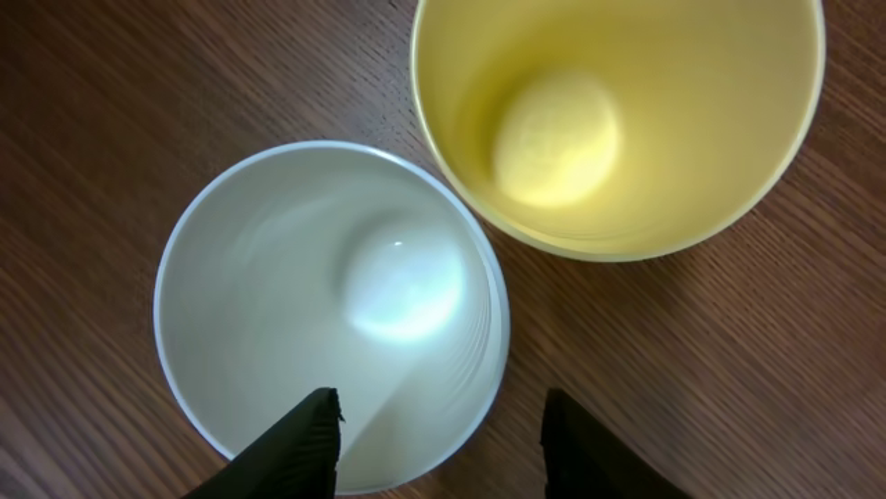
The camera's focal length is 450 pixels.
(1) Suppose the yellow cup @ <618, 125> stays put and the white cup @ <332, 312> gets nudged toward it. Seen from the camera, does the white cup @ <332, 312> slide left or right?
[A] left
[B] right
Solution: [B]
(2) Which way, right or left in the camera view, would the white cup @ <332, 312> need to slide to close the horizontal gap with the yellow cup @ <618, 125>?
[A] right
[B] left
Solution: [A]
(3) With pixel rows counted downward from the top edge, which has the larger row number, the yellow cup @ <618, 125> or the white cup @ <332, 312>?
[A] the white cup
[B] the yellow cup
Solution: [A]
